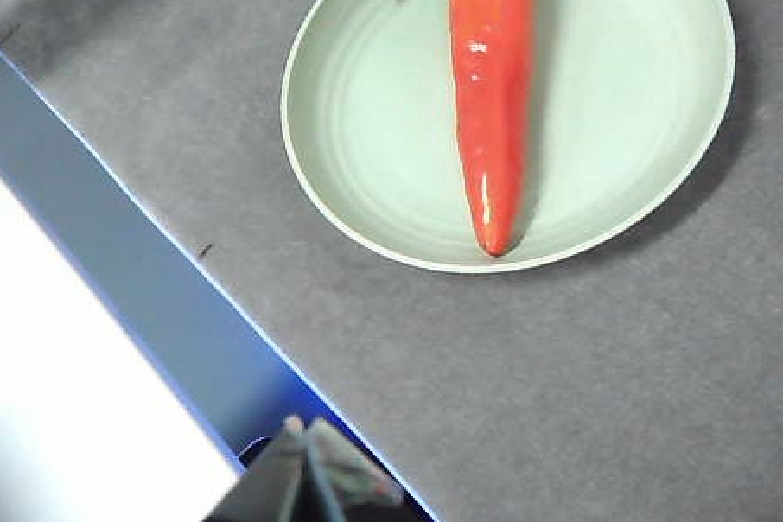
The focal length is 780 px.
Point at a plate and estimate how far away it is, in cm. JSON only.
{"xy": [633, 68], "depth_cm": 35.3}
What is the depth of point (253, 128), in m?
0.412
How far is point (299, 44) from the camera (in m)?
0.391
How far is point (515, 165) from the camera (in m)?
0.337
